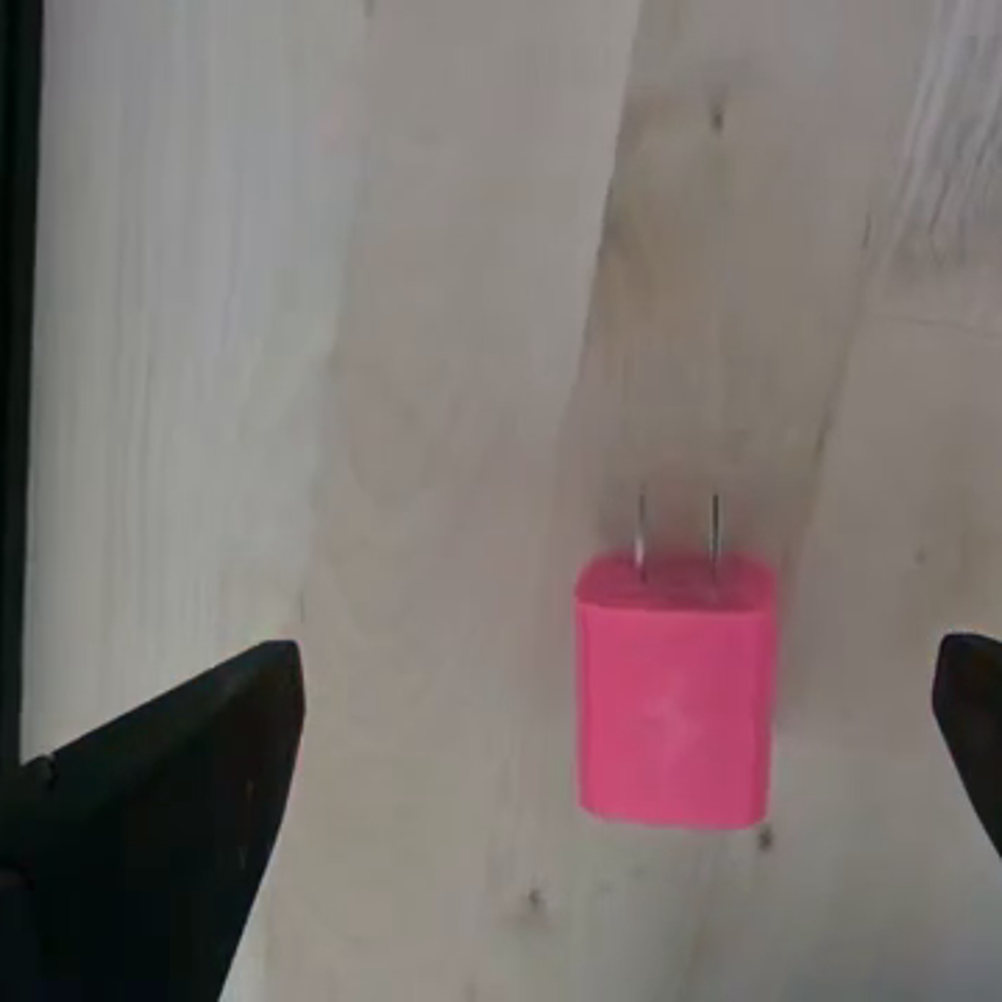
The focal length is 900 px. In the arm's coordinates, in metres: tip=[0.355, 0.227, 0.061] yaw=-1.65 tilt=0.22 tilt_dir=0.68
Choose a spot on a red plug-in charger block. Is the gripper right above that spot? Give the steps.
Red plug-in charger block: pixel (677, 627)
Going straight down, the gripper lands at: (634, 576)
Offset right in the picture ~ 0.006 m
Offset up in the picture ~ -0.006 m
Picture right, in the arm's axes = (cos(yaw), sin(yaw)) = (cos(-1.65), sin(-1.65)) = (-0.079, -0.997)
Picture up, in the arm's axes = (-sin(yaw), cos(yaw)) = (0.997, -0.079)
Move = offset right * picture right + offset up * picture up = 0.006 * (-0.079, -0.997) + (-0.006) * (0.997, -0.079) = (-0.006, -0.006) m
Target = tip + move = (0.355, 0.227) + (-0.006, -0.006) = (0.349, 0.221) m
Length of the move = sqrt((-0.006)**2 + (-0.006)**2) = 0.008 m
Lined up (within 0.02 m)? 0.008 < 0.02, so yes
